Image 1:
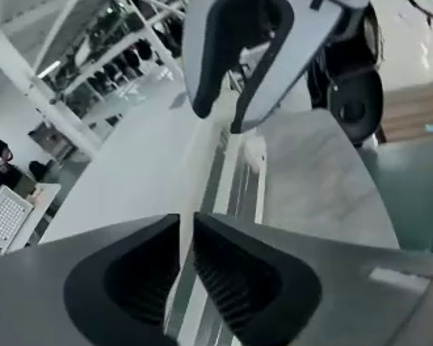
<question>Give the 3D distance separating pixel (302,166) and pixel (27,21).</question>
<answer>12.4 feet</answer>
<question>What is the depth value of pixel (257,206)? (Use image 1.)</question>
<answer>1.3 feet</answer>
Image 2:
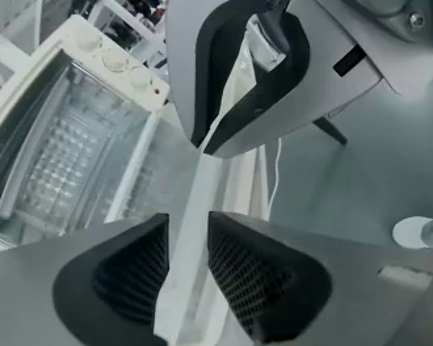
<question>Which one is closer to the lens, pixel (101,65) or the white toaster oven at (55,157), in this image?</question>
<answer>pixel (101,65)</answer>
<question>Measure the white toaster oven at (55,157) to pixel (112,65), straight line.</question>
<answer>0.9 feet</answer>
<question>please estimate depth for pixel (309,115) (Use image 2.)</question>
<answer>0.3 feet</answer>
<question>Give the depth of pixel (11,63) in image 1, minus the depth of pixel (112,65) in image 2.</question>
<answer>3.4 feet</answer>
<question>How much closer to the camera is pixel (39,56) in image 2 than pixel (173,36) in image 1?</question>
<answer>3.9 feet</answer>
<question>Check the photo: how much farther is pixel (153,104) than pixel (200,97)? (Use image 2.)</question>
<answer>0.8 feet</answer>
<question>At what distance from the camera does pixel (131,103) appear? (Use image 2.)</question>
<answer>1.1 feet</answer>
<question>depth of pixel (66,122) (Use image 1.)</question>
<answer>6.9 feet</answer>
